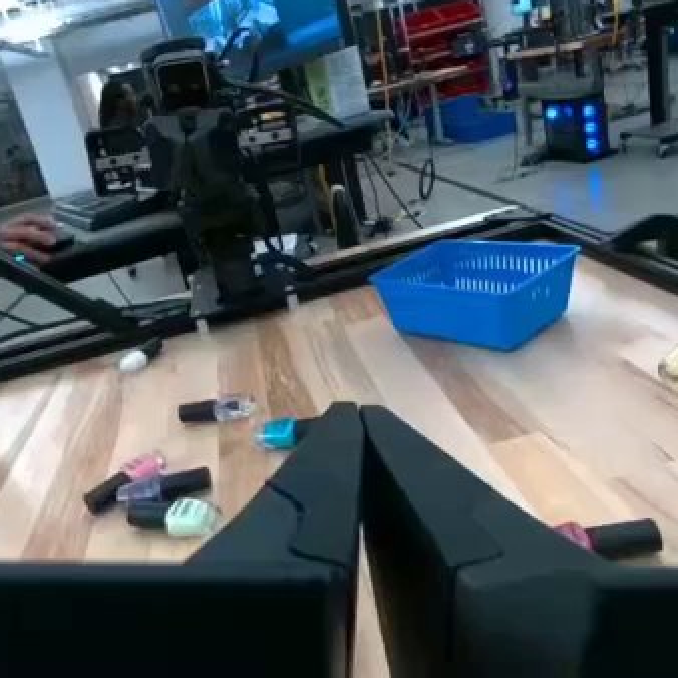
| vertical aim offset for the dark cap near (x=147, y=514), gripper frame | Down: 206 mm. |
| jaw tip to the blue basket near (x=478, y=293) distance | 415 mm. |
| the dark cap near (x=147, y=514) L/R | Left. |
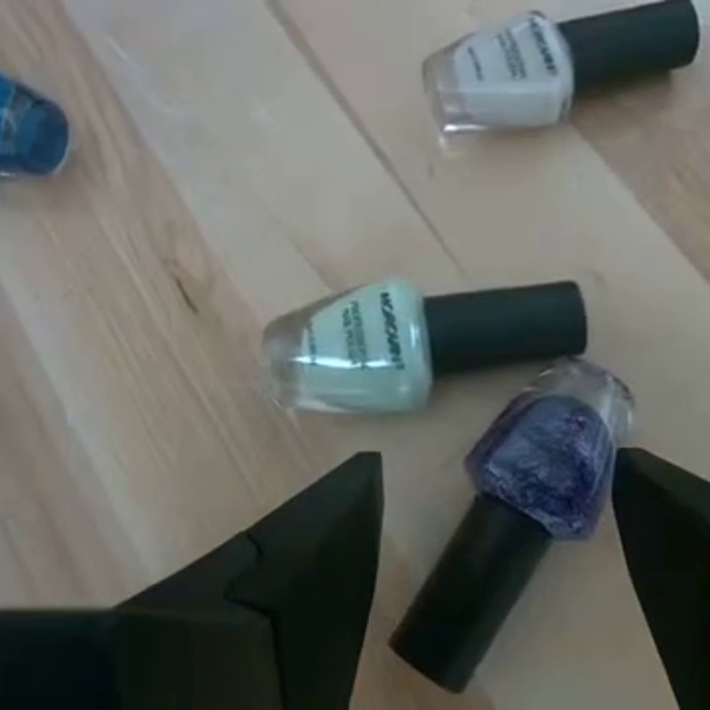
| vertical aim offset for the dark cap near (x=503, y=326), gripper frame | Up: 19 mm. |
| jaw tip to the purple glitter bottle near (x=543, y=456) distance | 11 mm. |
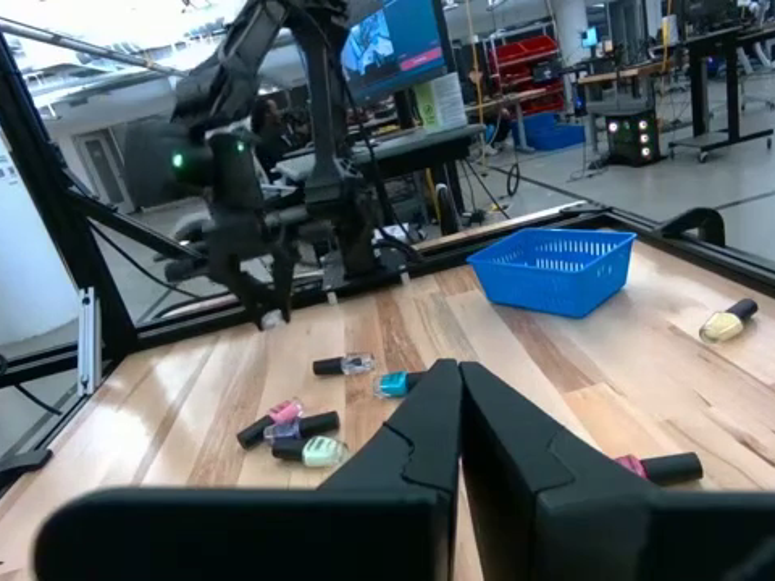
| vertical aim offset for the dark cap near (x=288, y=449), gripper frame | Down: 206 mm. |
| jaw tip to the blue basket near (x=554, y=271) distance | 416 mm. |
